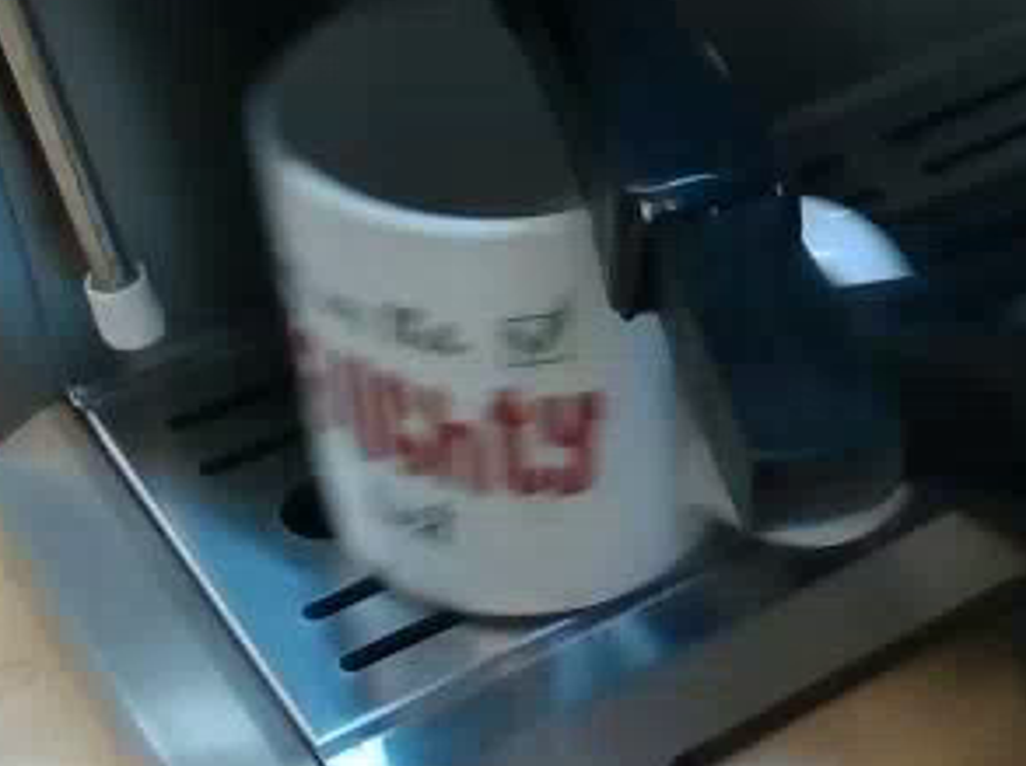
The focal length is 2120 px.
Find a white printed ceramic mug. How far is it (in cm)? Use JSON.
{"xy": [513, 463], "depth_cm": 37.8}
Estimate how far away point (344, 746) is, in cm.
38.6
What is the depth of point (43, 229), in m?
0.419
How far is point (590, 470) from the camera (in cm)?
38.4
